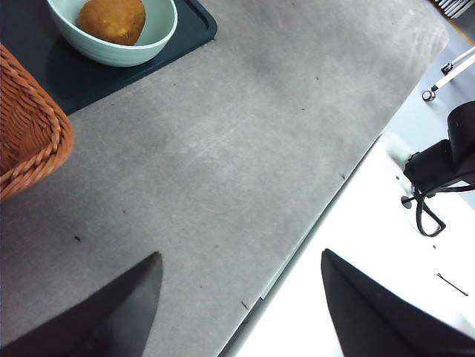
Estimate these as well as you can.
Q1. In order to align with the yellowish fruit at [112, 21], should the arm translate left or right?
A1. I'd say left.

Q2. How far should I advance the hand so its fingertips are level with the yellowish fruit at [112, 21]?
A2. Around 252 mm to go.

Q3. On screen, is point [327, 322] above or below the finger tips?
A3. In the photo, point [327, 322] is below the finger tips.

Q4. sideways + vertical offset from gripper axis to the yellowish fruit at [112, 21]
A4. You'd move 126 mm left and 99 mm up.

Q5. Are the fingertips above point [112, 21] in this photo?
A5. No.

